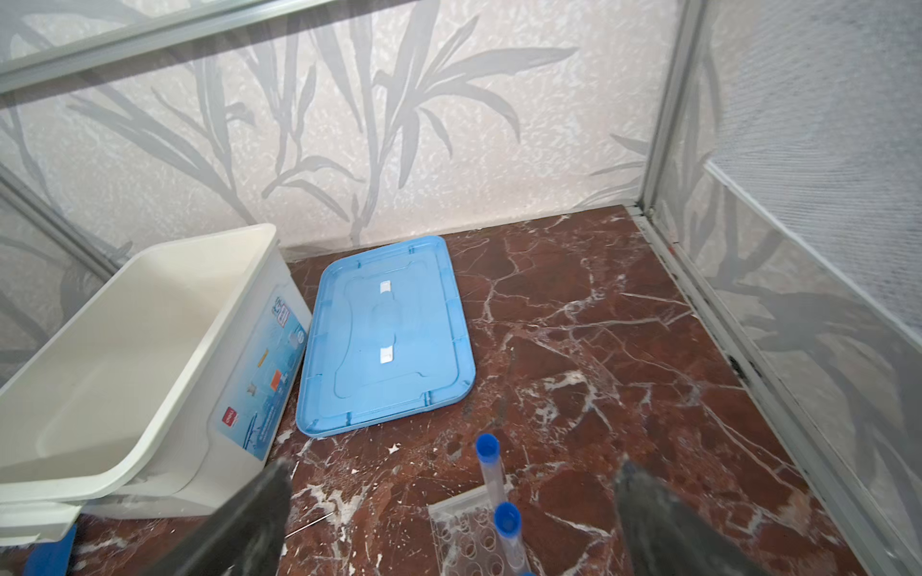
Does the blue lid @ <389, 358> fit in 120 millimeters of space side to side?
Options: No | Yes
No
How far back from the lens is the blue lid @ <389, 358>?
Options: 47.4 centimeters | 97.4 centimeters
47.4 centimeters
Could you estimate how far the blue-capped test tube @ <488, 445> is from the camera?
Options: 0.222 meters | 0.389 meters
0.222 meters
